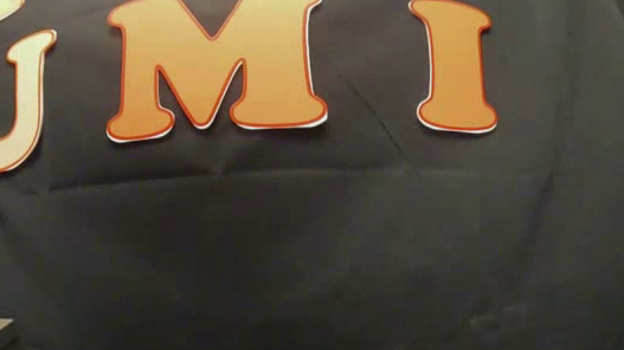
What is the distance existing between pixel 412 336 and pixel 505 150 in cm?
47.2

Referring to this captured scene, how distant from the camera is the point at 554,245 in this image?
713 mm

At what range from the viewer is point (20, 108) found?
24.16 inches

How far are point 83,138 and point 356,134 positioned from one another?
1.641 feet

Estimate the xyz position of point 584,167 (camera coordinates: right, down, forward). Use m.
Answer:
(0.616, -0.069, 0.713)

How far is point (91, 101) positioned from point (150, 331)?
0.531 meters

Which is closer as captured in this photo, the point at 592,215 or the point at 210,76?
the point at 210,76

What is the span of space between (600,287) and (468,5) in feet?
2.715

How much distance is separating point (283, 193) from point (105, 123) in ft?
1.193

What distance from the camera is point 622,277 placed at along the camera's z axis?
0.733 metres

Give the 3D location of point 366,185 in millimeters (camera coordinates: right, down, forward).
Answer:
(95, 18, 670)

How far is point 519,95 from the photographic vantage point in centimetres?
69.7

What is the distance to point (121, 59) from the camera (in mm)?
626

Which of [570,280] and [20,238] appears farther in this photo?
[570,280]

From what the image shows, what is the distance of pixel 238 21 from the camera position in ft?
2.106

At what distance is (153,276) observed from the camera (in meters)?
0.640

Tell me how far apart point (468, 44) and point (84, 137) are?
0.759 m

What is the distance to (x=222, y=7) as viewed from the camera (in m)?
0.641

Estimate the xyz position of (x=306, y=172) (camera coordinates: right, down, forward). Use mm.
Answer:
(-10, -6, 660)

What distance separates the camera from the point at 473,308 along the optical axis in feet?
2.301
